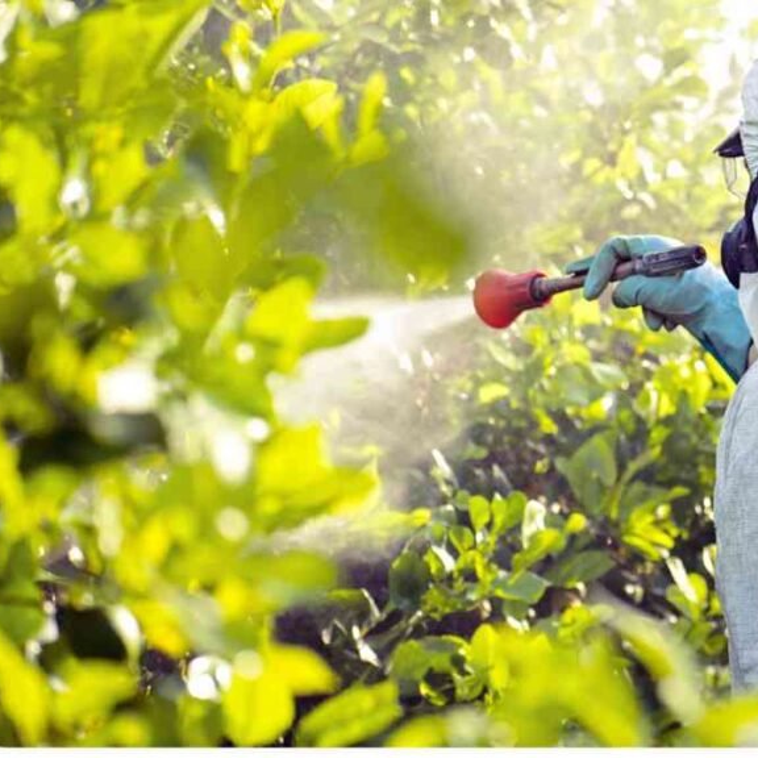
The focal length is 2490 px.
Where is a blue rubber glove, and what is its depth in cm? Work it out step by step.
Pixel: (674, 299)
Opposite edges: (596, 253), (750, 342)
Size in the image = sqrt((750 - 596)^2 + (342 - 253)^2) = 178 px
Actual size ≈ 18.4 cm
Depth = focal length * actual size / size in the image = 2490 * 18.4 / 178 = 257.4 cm
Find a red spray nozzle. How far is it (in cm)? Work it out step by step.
Pixel: (540, 288)
Opposite edges: (471, 303), (703, 254)
Size in the image = sqrt((703 - 471)^2 + (303 - 254)^2) = 237 px
Actual size ≈ 24.6 cm
Depth = focal length * actual size / size in the image = 2490 * 24.6 / 237 = 258.5 cm
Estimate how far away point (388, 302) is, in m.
2.673
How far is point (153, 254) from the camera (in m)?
1.417
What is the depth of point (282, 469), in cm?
138.0
